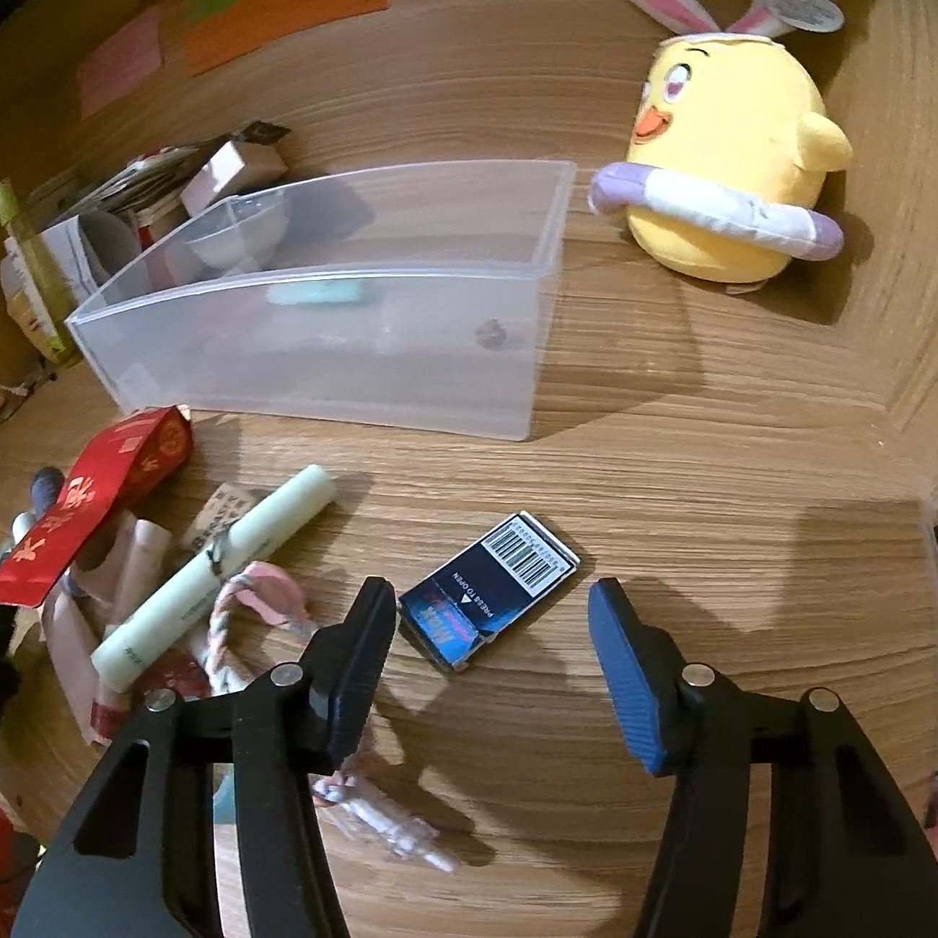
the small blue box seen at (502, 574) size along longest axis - 5.2 cm
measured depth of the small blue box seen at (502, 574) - 12.7 cm
